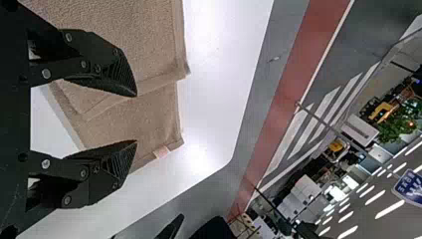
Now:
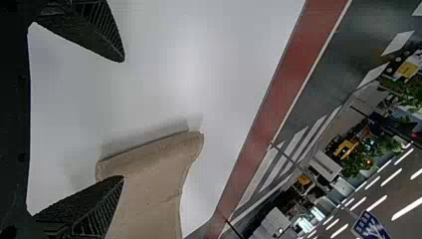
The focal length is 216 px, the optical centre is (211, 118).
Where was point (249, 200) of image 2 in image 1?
[277, 168]
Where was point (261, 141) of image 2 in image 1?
[287, 104]
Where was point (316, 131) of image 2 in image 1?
[350, 93]
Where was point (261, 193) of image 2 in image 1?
[289, 161]
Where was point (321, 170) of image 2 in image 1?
[356, 135]
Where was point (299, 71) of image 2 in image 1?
[329, 16]
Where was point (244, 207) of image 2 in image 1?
[272, 175]
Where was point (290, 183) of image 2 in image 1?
[320, 150]
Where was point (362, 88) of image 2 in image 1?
[407, 38]
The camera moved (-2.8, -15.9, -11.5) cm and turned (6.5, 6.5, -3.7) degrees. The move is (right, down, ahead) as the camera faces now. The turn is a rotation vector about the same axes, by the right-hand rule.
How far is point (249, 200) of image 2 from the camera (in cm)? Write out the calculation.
Match in image 1: (277, 168)
Lens distortion: small
Corrected for the turn = (277, 168) rotated by (-6.5, -6.5, 3.7) degrees = (249, 196)
Disparity in y = 196 - 200 = -4 px, too small to triangulate
Estimated depth: about 563.6 cm
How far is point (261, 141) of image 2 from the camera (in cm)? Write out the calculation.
Match in image 1: (287, 104)
Lens distortion: small
Corrected for the turn = (287, 104) rotated by (-6.5, -6.5, 3.7) degrees = (260, 133)
Disparity in y = 133 - 141 = -8 px, too small to triangulate
Estimated depth: about 331.4 cm
